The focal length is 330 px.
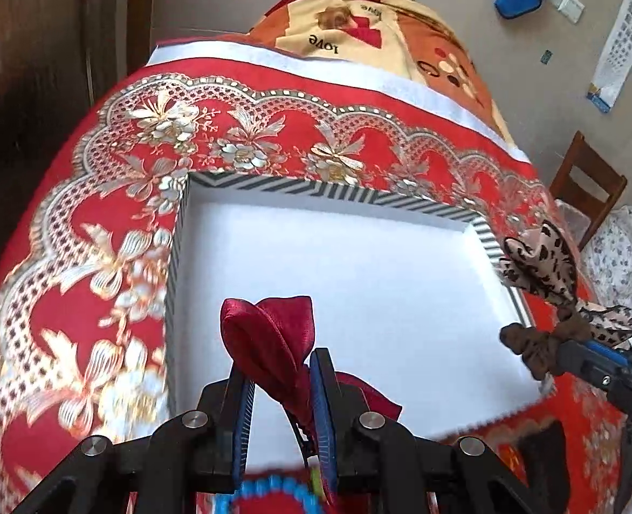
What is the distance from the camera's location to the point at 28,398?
0.143m

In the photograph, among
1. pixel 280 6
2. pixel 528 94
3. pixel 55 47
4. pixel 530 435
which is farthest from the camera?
pixel 528 94

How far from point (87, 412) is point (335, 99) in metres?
0.453

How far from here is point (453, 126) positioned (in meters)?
0.492

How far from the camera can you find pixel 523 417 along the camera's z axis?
0.257 metres

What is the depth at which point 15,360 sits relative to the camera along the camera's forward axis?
15.3 centimetres

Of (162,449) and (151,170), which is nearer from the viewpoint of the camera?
(162,449)

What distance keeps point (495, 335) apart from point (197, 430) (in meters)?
0.323

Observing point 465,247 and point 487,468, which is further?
point 465,247

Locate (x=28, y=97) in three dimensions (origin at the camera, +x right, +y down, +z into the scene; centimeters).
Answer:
(-39.9, -24.3, 30.2)

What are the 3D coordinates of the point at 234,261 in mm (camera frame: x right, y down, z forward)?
(-64, 3, 259)

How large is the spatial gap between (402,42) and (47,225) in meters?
0.643

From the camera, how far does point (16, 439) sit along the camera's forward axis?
0.405 feet

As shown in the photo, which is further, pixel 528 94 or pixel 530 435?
pixel 528 94

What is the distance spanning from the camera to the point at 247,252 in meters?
0.268

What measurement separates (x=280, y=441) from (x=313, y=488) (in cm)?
3.8

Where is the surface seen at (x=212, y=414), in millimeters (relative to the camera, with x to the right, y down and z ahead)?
(-27, 42, 79)

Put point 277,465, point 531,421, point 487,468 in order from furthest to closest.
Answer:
point 531,421
point 277,465
point 487,468

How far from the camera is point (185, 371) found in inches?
7.42

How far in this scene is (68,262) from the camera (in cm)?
21.2

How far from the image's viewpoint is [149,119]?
0.342 metres

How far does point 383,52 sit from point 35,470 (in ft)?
2.207

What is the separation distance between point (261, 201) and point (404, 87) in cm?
33.6
